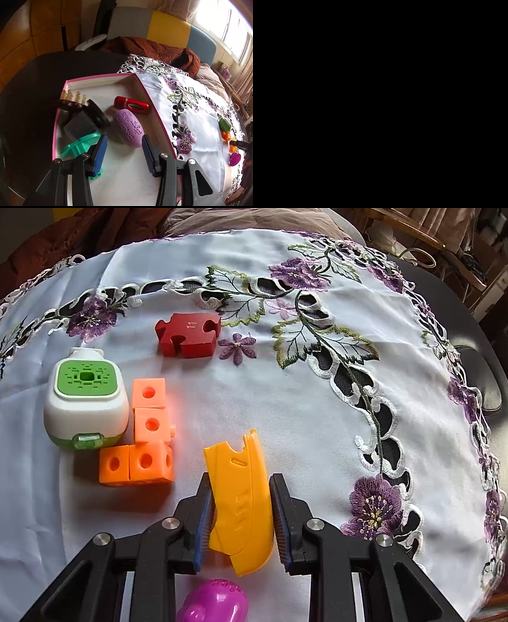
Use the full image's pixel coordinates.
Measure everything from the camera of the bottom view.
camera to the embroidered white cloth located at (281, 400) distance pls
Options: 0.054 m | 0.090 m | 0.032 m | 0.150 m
0.150 m
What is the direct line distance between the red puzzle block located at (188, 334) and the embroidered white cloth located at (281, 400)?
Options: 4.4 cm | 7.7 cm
7.7 cm
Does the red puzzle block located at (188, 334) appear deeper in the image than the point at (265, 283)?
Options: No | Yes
No
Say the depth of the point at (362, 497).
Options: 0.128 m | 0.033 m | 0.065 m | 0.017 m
0.128 m
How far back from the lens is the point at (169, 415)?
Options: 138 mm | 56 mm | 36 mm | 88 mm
138 mm
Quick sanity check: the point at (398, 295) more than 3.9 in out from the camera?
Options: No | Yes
Yes
